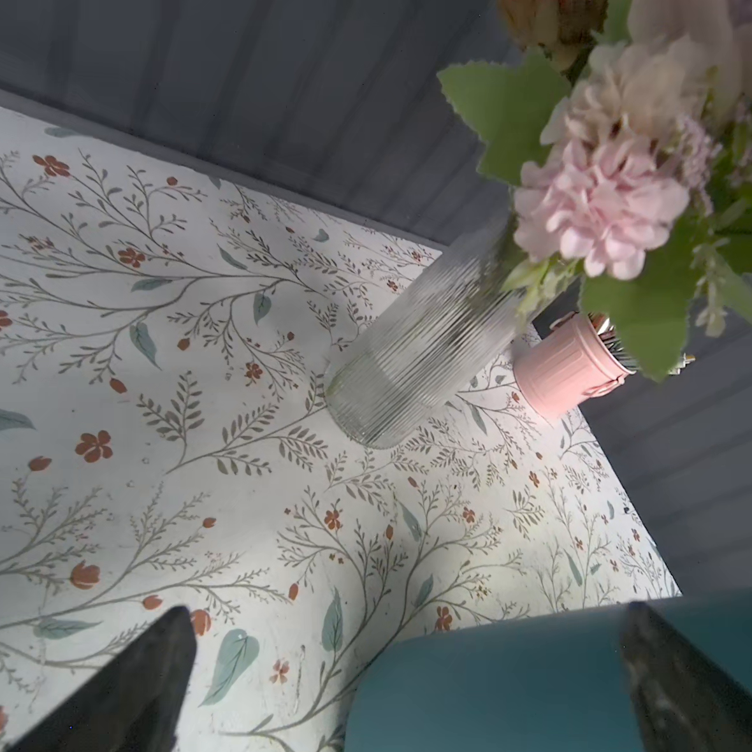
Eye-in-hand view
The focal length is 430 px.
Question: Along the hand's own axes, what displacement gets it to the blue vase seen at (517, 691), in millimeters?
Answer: 44 mm right / 90 mm down / 37 mm forward

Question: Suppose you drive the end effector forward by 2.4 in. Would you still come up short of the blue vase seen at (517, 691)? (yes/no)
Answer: no

